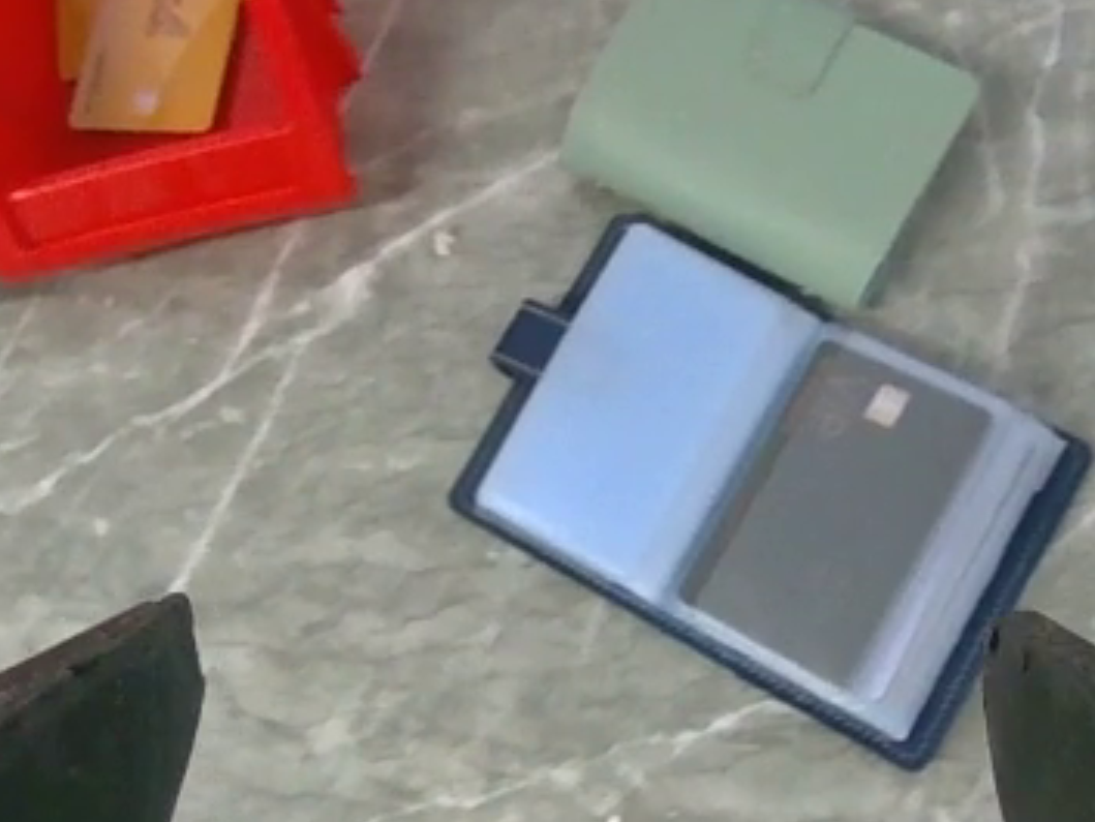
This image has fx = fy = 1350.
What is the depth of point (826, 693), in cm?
36.3
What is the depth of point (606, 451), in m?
0.39
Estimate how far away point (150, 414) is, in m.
0.43
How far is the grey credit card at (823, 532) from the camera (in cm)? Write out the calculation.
Physical size ≈ 8.4 cm
Opposite edges: (763, 643), (909, 377)
Size in pixels = sqrt((909 - 763)^2 + (643 - 377)^2) = 303 px
Distance from the camera = focal length * physical size / size in pixels = 1350 * 8.4 / 303 = 37.4 cm
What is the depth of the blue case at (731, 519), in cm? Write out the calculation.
Physical size ≈ 9.9 cm
Opposite edges: (670, 633), (837, 325)
Size in pixels = sqrt((837 - 670)^2 + (633 - 325)^2) = 350 px
Distance from the camera = focal length * physical size / size in pixels = 1350 * 9.9 / 350 = 38.2 cm
